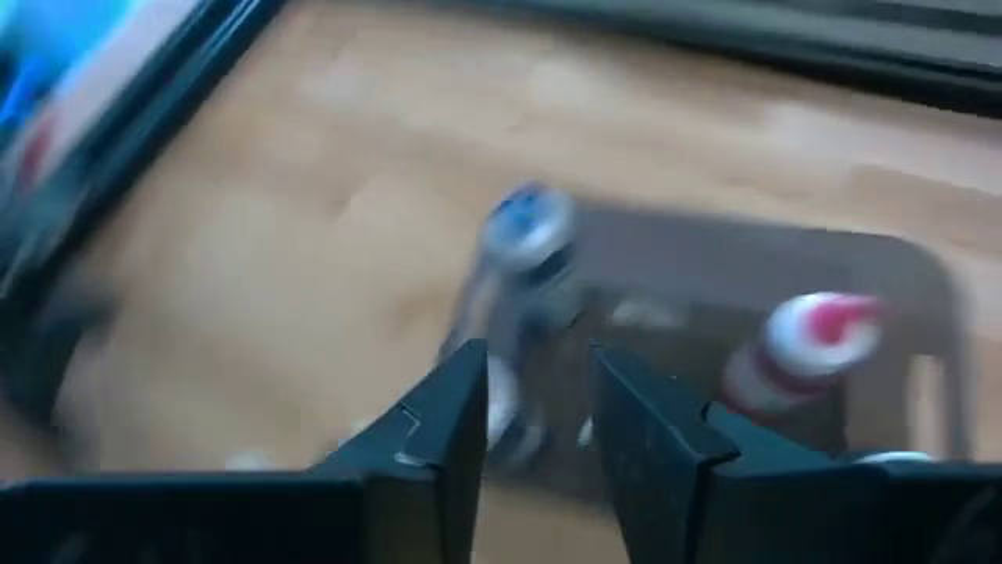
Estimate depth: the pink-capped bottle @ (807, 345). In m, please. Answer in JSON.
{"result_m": 0.182}
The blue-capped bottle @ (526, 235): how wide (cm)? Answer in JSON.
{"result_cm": 4.0}
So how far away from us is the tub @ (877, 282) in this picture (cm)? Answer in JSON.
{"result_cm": 22.4}
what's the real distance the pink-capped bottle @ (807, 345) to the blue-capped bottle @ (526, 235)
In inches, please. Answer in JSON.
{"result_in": 4.6}
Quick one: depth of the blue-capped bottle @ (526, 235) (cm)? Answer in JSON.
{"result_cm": 22.6}
